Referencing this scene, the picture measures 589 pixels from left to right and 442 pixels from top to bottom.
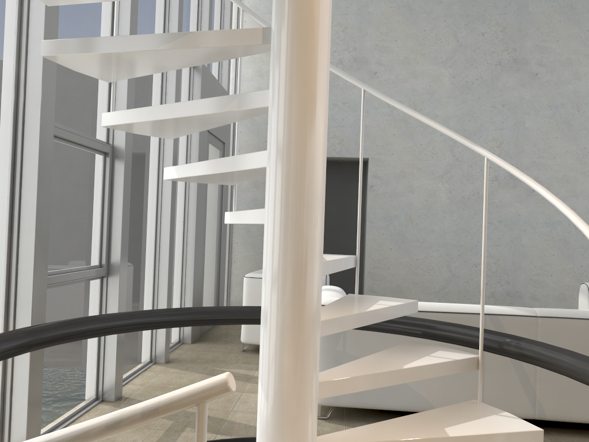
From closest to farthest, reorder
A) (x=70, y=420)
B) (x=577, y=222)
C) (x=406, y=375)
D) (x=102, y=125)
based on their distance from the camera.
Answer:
(x=577, y=222), (x=406, y=375), (x=102, y=125), (x=70, y=420)

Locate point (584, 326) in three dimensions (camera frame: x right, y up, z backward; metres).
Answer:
(1.64, -0.60, -2.89)

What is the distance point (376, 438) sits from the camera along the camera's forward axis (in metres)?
1.80

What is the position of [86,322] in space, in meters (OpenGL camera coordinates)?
(-0.92, -0.44, -2.25)

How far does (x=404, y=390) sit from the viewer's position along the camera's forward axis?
2967 millimetres

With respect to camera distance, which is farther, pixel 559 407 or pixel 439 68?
pixel 439 68

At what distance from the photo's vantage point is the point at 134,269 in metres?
3.74

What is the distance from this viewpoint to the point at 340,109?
6.77 metres

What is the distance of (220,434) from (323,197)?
1.72 metres

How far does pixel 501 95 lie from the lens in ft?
21.6

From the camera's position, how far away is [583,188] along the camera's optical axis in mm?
6471

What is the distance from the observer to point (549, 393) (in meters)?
2.90

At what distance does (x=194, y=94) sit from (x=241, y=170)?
322 centimetres

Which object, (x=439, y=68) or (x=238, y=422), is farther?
(x=439, y=68)

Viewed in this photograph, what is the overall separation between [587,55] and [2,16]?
670 centimetres

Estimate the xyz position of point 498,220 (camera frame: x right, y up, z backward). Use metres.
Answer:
(2.63, 0.00, -6.56)

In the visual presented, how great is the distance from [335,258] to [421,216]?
15.2ft

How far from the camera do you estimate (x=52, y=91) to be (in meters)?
2.41

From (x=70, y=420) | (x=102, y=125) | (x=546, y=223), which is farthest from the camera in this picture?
(x=546, y=223)

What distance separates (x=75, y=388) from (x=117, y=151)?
1442 mm

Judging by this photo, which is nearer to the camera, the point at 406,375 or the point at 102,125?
the point at 406,375

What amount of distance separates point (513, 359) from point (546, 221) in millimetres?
4165

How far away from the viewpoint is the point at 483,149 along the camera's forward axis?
224 centimetres
